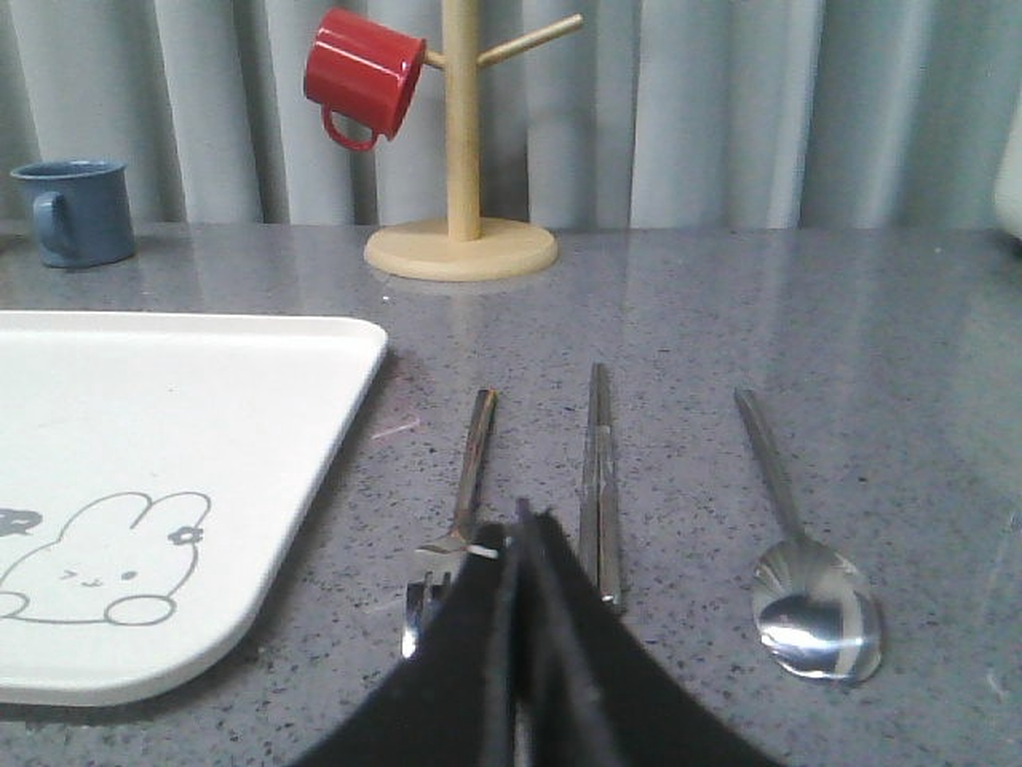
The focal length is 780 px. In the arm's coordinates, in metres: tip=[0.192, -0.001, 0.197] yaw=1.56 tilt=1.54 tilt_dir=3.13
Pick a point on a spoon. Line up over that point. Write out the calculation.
Spoon: at (802, 566)
Going straight down, the gripper lands: below the image
Offset right in the image: about 0.088 m
Offset up in the image: about 0.118 m
Image right, in the arm's axes = (cos(yaw), sin(yaw)) = (cos(1.56), sin(1.56)) = (0.011, 1.000)
Image up, in the arm's axes = (-sin(yaw), cos(yaw)) = (-1.000, 0.011)
Move = offset right * image right + offset up * image up = 0.088 * (0.011, 1.000) + 0.118 * (-1.000, 0.011) = (-0.117, 0.089) m
Target = tip + move = (0.192, -0.001) + (-0.117, 0.089) = (0.075, 0.088) m
Length of the move = sqrt((-0.117)^2 + 0.089^2) = 0.147 m
Already lined up (within 0.02 m)? 0.147 >= 0.02, so no
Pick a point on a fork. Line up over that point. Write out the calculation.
Fork: at (470, 475)
Going straight down, the gripper lands: below the image
Offset right in the image: about -0.023 m
Offset up in the image: about 0.174 m
Image right, in the arm's axes = (cos(yaw), sin(yaw)) = (cos(1.56), sin(1.56)) = (0.011, 1.000)
Image up, in the arm's axes = (-sin(yaw), cos(yaw)) = (-1.000, 0.011)
Move = offset right * image right + offset up * image up = -0.023 * (0.011, 1.000) + 0.174 * (-1.000, 0.011) = (-0.174, -0.021) m
Target = tip + move = (0.192, -0.001) + (-0.174, -0.021) = (0.018, -0.022) m
Length of the move = sqrt((-0.174)^2 + (-0.021)^2) = 0.175 m
Already lined up (within 0.02 m)? 0.175 >= 0.02, so no
